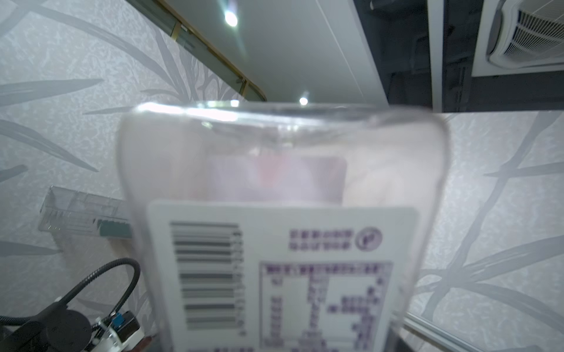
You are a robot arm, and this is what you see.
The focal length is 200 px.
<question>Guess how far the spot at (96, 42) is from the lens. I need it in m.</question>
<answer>0.606 meters</answer>
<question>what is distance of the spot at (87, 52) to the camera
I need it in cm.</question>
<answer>59.4 centimeters</answer>
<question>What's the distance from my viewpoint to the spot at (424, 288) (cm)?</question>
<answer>53.1 centimeters</answer>
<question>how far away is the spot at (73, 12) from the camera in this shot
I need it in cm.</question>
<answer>57.0 centimeters</answer>
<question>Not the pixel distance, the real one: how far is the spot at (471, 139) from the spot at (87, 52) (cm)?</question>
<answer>113.2 centimeters</answer>
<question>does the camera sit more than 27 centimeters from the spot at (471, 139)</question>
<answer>yes</answer>
